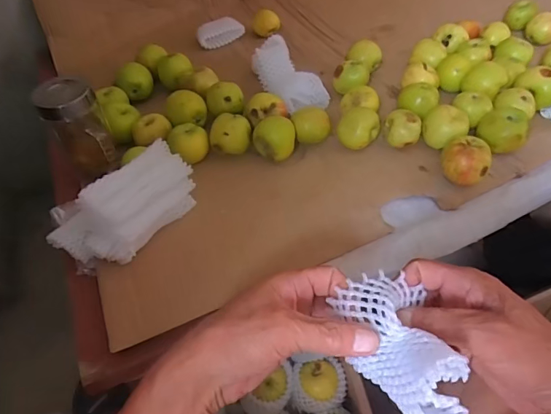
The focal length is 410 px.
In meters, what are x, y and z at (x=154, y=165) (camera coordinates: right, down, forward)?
(-0.149, -0.052, 0.511)

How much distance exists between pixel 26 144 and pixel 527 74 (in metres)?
1.081

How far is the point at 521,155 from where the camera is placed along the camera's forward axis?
0.578 metres

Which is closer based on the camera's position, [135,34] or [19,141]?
[135,34]

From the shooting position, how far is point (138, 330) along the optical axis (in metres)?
0.444

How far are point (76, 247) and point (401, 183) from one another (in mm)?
424

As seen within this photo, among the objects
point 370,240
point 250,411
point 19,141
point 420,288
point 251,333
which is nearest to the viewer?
point 251,333

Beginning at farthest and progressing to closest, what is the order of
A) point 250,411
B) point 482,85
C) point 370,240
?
point 482,85, point 250,411, point 370,240

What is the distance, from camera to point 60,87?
0.537 meters

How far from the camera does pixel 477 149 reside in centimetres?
51.7

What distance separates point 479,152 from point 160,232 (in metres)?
0.413

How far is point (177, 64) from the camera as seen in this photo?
729 millimetres

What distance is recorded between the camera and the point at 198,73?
0.691 m

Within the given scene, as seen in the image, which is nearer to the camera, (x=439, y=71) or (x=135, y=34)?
(x=439, y=71)

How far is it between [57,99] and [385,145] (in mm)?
449

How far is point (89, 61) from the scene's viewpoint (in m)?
0.872

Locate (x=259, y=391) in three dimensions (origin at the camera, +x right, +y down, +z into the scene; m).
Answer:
(-0.023, 0.253, 0.570)

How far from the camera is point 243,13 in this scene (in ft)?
3.113

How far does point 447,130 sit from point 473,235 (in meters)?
0.157

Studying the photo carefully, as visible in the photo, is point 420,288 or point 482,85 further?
point 482,85

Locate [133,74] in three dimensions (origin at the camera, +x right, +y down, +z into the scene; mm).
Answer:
(-243, -227, 710)

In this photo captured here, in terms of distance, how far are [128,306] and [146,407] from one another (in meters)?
0.213

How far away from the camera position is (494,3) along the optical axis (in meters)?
0.912
